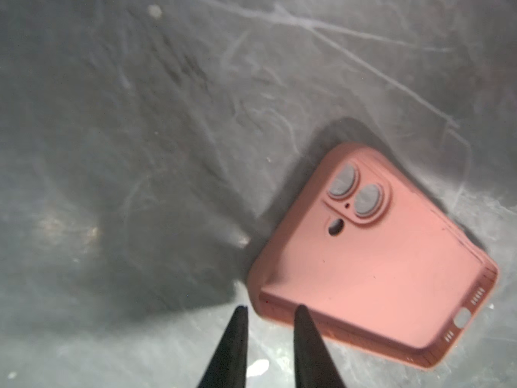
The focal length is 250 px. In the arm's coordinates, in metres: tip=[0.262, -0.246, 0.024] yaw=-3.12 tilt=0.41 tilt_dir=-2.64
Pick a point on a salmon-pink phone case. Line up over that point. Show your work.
Salmon-pink phone case: at (367, 255)
Going straight down, the gripper lands at: (262, 305)
Gap right in the picture: about 0.053 m
Gap up in the picture: about 0.008 m
Picture right, in the arm's axes = (cos(yaw), sin(yaw)) = (cos(-3.12), sin(-3.12)) = (-1.000, -0.022)
Picture up, in the arm's axes = (-sin(yaw), cos(yaw)) = (0.022, -1.000)
Move = gap right * picture right + gap up * picture up = 0.053 * (-1.000, -0.022) + 0.008 * (0.022, -1.000) = (-0.053, -0.009) m
Target = tip + move = (0.262, -0.246) + (-0.053, -0.009) = (0.209, -0.255) m
Length of the move = sqrt((-0.053)^2 + (-0.009)^2) = 0.054 m
Lined up before the move (within 0.02 m)? 0.054 >= 0.02, so no
